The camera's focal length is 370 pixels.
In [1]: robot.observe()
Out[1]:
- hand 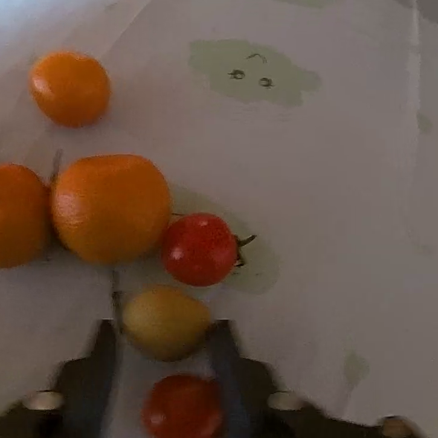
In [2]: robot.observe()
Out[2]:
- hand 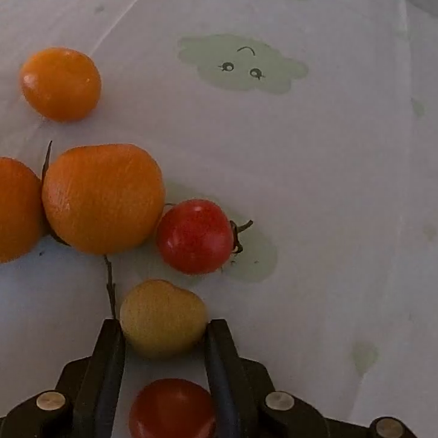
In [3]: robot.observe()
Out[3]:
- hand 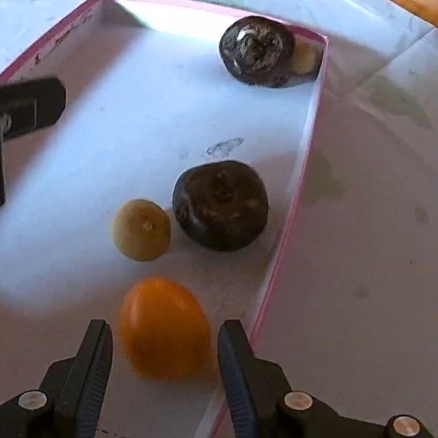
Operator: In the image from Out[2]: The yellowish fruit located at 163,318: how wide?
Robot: 27 millimeters
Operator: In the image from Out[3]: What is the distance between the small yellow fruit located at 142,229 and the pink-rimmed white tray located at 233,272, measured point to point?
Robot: 47 millimeters
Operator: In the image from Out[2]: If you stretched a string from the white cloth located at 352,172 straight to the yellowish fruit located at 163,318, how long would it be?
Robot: 101 millimeters
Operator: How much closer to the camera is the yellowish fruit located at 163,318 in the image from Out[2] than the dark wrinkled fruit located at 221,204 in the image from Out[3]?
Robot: 49 millimeters
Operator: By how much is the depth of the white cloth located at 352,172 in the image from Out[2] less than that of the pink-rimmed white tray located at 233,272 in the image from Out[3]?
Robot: 27 millimeters
